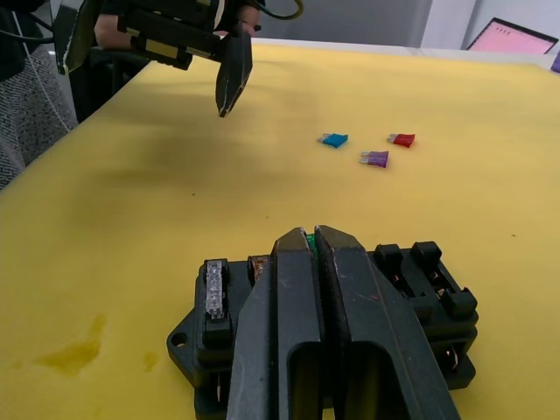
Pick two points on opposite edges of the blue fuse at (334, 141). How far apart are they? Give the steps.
Real size ≈ 2.0 cm
Edges: (318, 141), (346, 141)
Size in pixels = 346 − 318 = 28 px
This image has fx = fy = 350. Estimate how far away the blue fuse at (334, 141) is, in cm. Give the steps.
Distance = focal length × real size ÷ size in pixels = 350 × 2.0 ÷ 28 = 25.0 cm
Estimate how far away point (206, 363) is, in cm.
9.9
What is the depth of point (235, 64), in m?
0.187
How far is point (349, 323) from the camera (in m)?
0.061
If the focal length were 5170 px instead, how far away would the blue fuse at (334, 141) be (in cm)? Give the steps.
Distance = focal length × real size ÷ size in pixels = 5170 × 2.0 ÷ 28 = 369.3 cm
